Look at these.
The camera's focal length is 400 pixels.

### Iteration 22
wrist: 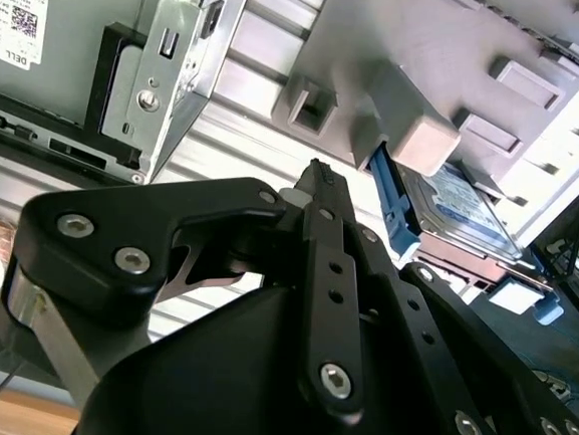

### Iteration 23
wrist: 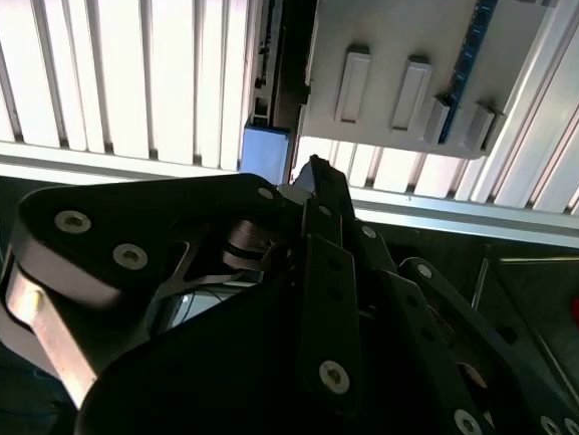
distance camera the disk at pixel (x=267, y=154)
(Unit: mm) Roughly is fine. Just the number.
183
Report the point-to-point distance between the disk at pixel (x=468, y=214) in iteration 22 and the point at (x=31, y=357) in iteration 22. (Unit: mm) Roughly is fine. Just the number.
258
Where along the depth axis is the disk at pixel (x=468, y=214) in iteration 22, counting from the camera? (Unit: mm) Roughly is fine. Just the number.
270
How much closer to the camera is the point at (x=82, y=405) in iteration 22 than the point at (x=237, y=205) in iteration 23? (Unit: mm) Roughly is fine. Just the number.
36
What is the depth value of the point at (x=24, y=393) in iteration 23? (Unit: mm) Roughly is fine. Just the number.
1808
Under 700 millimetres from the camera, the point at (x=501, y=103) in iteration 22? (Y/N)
Y.
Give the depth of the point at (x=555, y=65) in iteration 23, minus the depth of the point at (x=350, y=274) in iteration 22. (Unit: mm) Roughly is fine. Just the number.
211
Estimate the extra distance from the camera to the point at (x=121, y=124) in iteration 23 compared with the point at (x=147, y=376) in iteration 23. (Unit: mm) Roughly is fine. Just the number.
283
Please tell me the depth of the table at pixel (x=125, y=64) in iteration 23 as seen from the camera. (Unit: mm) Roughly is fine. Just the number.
316
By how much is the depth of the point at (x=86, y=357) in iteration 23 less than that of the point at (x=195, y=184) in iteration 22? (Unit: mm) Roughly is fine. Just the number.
38
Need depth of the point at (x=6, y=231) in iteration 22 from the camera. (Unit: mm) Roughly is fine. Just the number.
413
